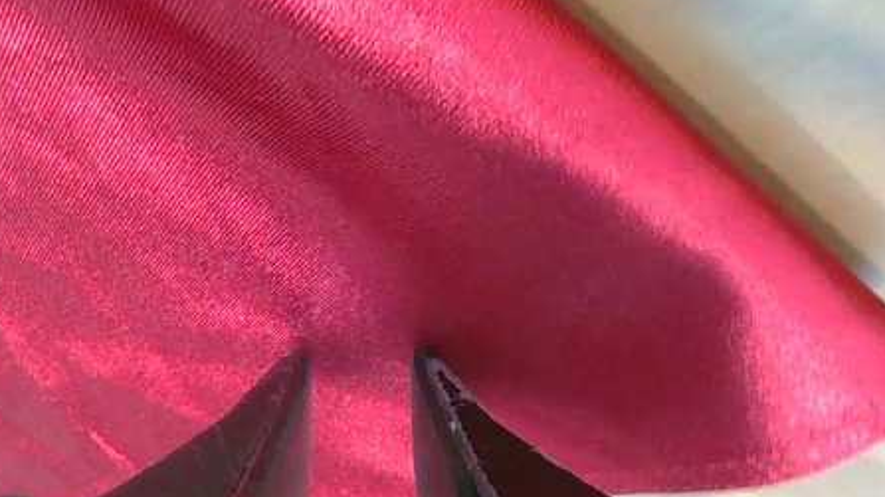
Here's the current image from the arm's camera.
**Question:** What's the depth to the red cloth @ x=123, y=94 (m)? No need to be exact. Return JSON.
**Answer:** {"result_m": 0.11}

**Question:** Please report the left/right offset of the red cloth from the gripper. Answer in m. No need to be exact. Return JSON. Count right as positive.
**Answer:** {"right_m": -0.03}

